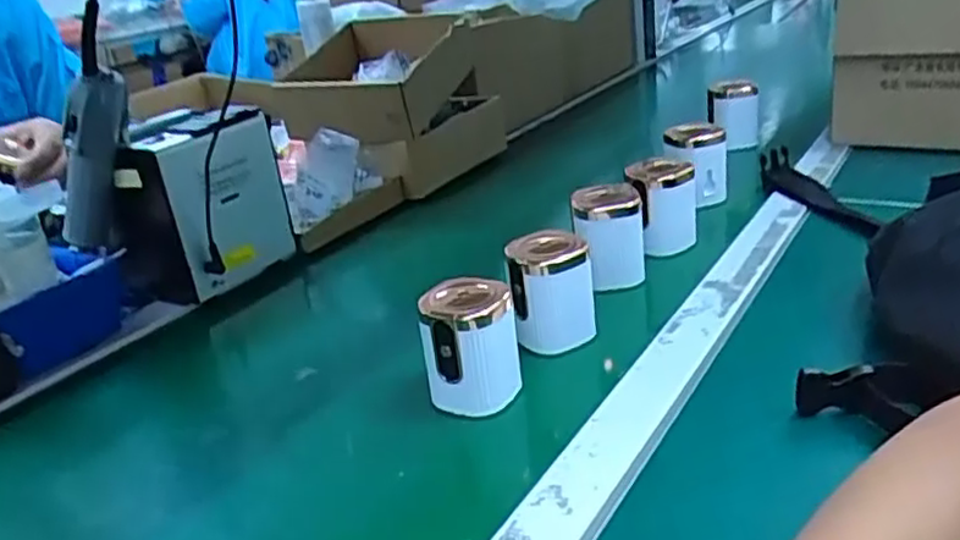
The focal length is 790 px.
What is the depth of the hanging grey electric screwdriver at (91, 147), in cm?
64.2
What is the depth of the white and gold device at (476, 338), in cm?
50.0
